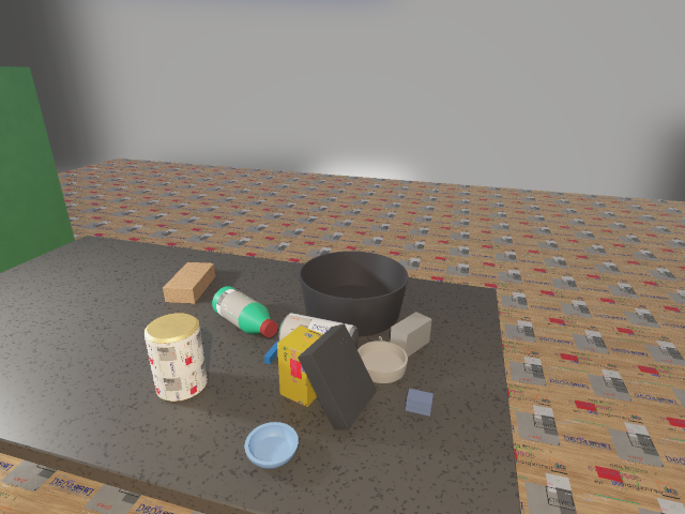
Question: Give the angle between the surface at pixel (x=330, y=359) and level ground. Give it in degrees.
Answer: 59°

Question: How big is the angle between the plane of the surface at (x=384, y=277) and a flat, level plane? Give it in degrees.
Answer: 82°

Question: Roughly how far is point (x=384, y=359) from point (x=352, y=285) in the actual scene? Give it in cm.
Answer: 26.1 cm

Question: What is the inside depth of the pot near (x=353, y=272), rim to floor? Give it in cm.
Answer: 7.7 cm

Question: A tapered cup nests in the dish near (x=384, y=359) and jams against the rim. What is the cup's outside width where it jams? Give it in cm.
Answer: 7.5 cm

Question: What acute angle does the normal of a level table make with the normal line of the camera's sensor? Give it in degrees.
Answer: 66°

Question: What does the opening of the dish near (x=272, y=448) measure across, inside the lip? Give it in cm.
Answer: 5.7 cm

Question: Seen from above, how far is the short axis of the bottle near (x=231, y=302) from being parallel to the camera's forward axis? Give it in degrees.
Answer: 44°

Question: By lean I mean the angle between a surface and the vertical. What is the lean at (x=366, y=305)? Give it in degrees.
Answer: 7°

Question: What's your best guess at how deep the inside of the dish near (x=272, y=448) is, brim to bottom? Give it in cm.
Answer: 1.4 cm

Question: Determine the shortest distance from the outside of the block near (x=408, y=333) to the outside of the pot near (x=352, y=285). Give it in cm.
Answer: 3.6 cm

